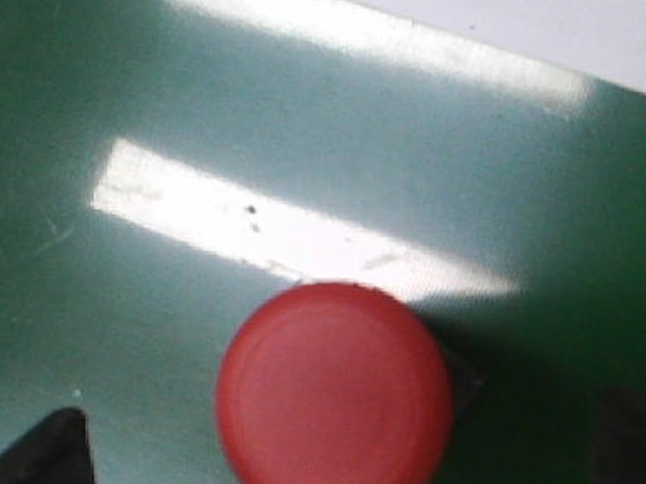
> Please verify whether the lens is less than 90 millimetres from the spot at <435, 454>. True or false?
false
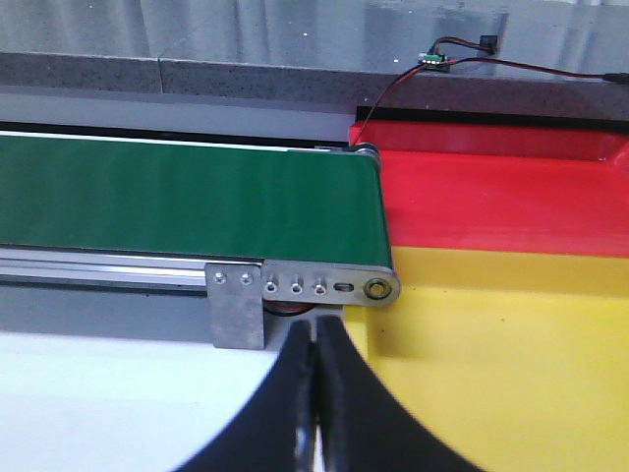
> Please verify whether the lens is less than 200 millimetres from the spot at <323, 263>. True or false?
false
